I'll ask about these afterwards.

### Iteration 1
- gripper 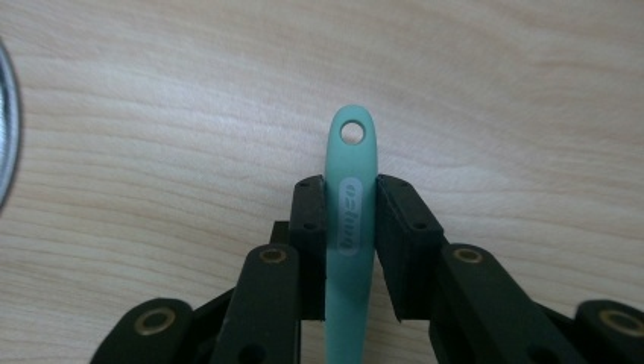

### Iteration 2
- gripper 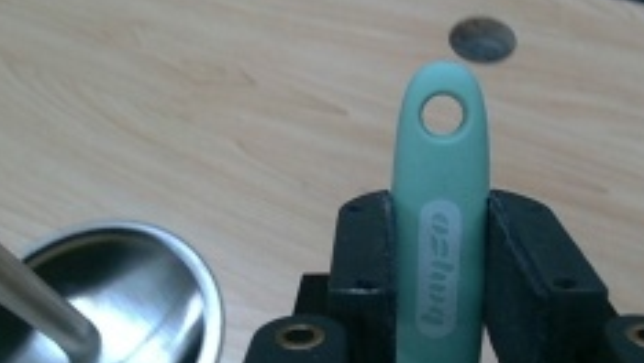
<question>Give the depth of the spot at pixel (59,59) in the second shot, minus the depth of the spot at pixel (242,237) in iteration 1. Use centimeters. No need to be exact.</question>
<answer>33 centimetres</answer>
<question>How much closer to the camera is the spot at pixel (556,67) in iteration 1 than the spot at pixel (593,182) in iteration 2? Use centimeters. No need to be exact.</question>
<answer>23 centimetres</answer>
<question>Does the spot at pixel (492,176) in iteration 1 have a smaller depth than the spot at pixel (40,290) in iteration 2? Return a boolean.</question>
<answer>True</answer>
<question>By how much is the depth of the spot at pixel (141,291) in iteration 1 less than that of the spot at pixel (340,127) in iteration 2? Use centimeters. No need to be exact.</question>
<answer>27 centimetres</answer>
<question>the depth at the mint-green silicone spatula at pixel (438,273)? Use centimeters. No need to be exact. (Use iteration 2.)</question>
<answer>Roughly 10 centimetres</answer>
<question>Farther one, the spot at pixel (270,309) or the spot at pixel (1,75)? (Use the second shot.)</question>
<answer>The spot at pixel (1,75)</answer>
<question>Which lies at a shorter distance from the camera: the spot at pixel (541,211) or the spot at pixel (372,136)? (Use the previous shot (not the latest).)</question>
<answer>The spot at pixel (372,136)</answer>
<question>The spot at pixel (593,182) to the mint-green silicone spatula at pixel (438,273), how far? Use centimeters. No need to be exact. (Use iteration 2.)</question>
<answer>Roughly 30 centimetres</answer>
